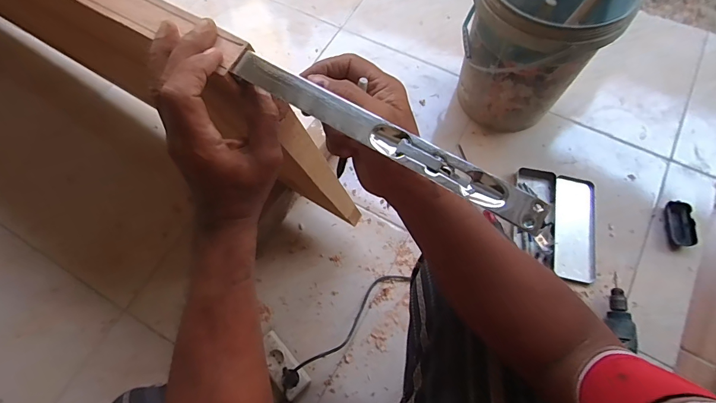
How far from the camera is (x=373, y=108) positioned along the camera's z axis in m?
0.292

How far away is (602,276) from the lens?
86.4cm

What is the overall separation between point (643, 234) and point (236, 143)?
98.9cm

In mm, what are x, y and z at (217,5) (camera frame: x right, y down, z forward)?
(-461, -644, 1223)

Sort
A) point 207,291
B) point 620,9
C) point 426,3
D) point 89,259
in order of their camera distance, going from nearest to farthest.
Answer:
point 207,291
point 620,9
point 89,259
point 426,3

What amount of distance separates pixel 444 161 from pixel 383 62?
0.968 meters

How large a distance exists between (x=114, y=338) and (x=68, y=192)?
393mm

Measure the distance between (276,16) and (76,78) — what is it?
64.3 cm

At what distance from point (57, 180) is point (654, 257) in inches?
58.58

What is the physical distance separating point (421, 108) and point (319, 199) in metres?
0.425

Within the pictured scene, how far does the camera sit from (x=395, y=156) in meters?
0.244

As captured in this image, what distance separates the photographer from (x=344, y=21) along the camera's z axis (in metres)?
1.193

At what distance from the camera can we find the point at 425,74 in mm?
1097

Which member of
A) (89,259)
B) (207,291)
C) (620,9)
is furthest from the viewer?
(89,259)

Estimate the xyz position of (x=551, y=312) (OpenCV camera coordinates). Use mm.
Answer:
(173, 99, 334)

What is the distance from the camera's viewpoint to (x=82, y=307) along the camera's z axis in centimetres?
87.4

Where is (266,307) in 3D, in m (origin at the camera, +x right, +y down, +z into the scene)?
(-0.212, 0.245, 0.867)

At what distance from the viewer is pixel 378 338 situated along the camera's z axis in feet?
2.734

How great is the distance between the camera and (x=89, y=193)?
0.976 metres

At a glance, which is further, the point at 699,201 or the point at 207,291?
the point at 699,201

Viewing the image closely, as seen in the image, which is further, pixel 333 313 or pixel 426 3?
pixel 426 3

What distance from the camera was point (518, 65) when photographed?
31.06 inches
